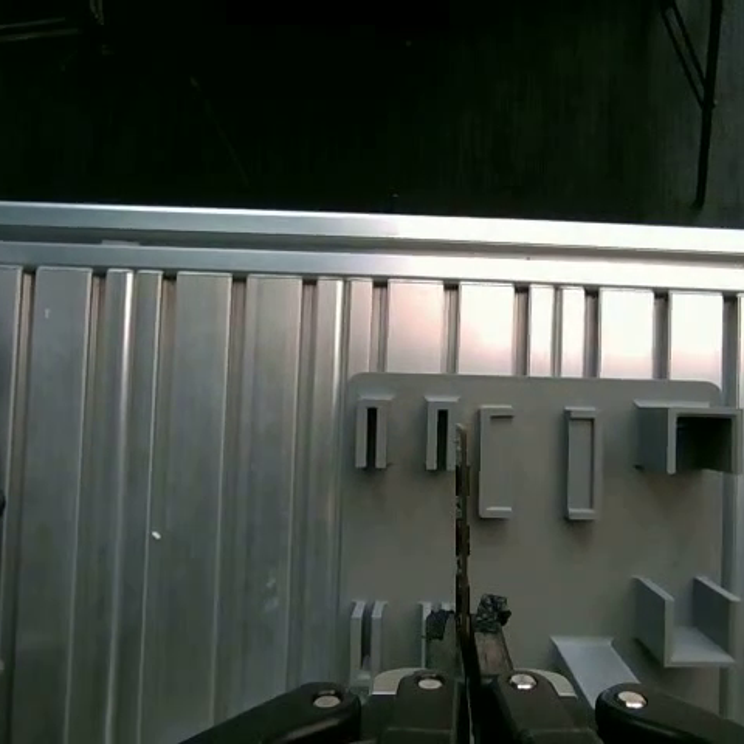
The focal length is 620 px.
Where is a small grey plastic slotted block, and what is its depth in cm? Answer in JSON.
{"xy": [695, 433], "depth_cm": 33.7}
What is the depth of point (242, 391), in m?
0.342
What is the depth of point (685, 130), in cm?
120.8
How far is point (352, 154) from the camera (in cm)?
118.8
